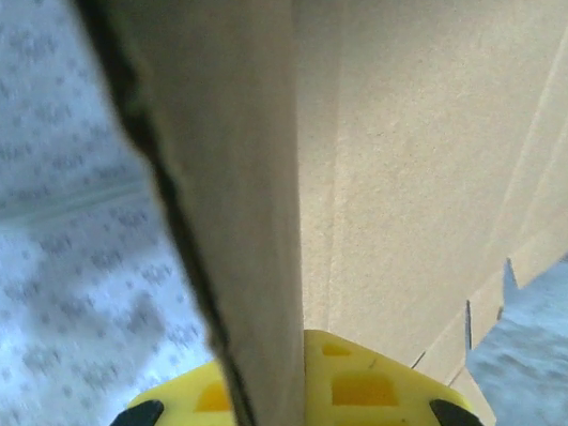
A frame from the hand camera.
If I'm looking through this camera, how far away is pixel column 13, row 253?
27.0 inches from the camera.
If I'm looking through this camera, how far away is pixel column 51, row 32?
19.0 inches from the camera.
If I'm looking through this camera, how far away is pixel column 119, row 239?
29.1 inches from the camera.
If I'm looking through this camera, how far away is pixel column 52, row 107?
22.5 inches from the camera.
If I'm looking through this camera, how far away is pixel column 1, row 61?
19.0 inches from the camera.
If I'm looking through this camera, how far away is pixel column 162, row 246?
29.6 inches from the camera.
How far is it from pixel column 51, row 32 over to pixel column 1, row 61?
Looks like 2.6 inches.
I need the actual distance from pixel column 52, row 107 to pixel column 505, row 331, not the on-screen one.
Around 27.3 inches, point to point.
